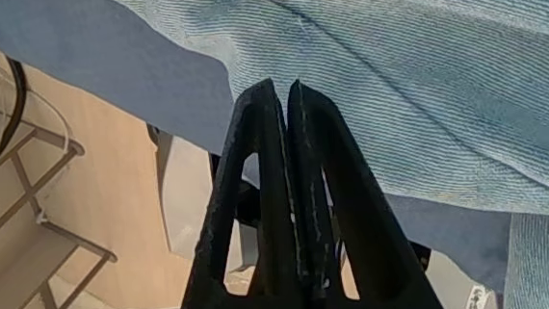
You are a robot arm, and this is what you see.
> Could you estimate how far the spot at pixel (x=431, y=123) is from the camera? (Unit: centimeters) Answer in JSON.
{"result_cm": 17.1}
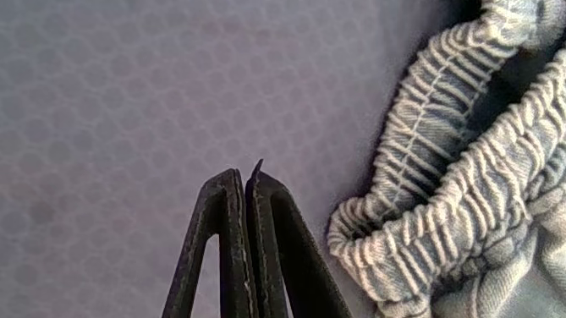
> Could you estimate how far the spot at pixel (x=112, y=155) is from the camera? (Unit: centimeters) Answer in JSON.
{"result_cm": 14.0}
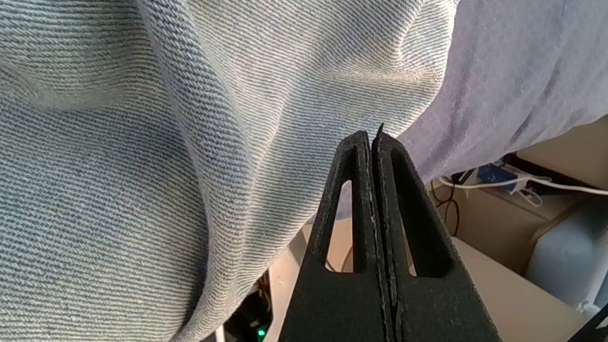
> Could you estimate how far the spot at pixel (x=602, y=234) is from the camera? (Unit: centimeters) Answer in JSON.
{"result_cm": 138.4}
